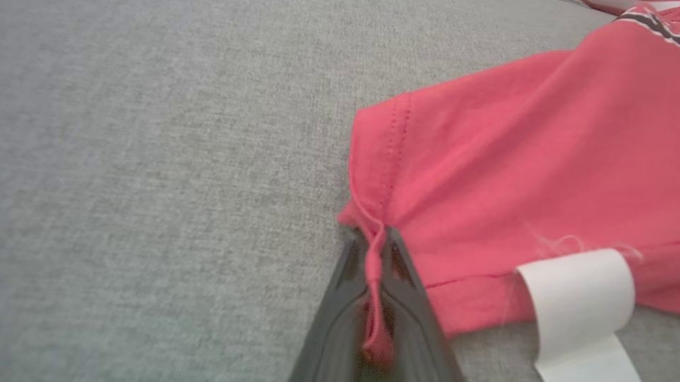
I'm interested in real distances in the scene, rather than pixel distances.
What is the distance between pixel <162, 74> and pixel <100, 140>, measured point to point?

0.035 metres

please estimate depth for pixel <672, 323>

0.090 metres

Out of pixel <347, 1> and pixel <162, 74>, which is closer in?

pixel <162, 74>

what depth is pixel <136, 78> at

0.127 metres

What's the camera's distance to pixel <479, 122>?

0.125 metres

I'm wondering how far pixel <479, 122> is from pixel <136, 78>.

0.123 metres

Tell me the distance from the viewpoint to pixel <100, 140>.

0.109 metres

